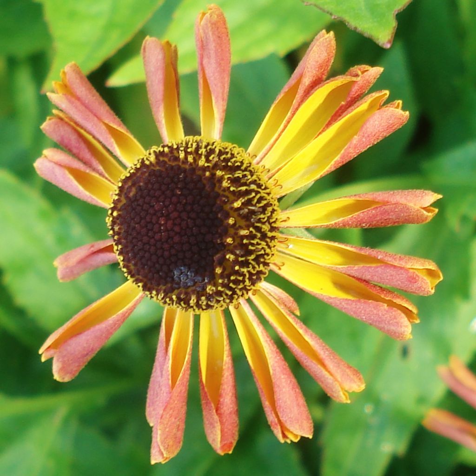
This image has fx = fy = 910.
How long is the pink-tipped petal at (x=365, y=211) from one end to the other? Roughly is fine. Approximately 0.02 meters.
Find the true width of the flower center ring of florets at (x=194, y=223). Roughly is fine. Approximately 0.02 meters.
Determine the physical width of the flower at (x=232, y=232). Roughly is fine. Approximately 0.05 meters.
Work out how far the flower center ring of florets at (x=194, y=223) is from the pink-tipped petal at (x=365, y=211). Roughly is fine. Approximately 0.02 meters.
